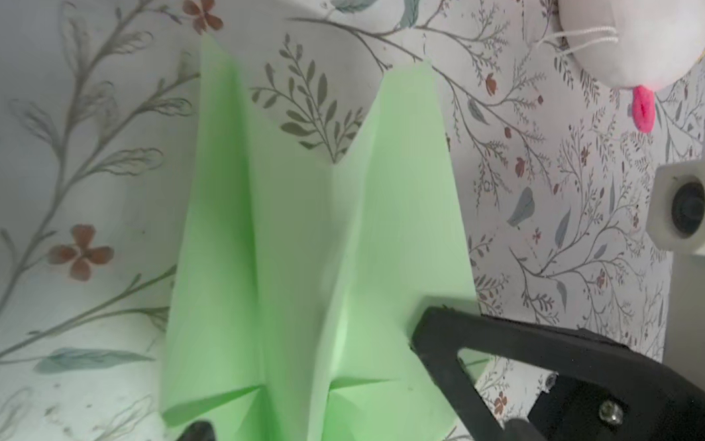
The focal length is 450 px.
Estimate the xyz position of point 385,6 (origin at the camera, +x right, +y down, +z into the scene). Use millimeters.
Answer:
(14, -87, 188)

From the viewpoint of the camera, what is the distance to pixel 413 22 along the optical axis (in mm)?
200

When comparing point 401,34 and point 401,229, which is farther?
point 401,34

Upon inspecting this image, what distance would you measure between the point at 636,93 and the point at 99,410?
31.3 centimetres

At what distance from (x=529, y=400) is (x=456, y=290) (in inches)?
7.66

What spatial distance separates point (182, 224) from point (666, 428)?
6.24 inches

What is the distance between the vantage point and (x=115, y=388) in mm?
135

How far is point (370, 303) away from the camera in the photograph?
15.8 cm

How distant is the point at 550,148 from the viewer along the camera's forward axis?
29.7cm

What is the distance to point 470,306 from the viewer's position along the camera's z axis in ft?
0.523

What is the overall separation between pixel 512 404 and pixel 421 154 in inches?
8.31

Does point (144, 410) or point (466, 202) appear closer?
point (144, 410)

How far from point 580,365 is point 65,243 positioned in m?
0.156

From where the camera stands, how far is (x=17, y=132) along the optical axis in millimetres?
113

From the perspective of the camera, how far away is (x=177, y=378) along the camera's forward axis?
0.141 m

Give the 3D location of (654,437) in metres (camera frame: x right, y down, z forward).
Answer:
(0.090, 0.060, 0.134)

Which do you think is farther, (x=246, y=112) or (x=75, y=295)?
(x=246, y=112)

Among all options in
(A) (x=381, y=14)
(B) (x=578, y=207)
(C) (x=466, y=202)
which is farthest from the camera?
(B) (x=578, y=207)

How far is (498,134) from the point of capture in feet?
0.835

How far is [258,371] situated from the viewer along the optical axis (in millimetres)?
154

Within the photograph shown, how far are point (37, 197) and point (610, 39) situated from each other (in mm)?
278

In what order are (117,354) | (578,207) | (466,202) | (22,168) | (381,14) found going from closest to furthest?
(22,168), (117,354), (381,14), (466,202), (578,207)

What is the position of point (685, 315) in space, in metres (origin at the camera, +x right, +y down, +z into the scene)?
(0.125, 0.033, 0.166)
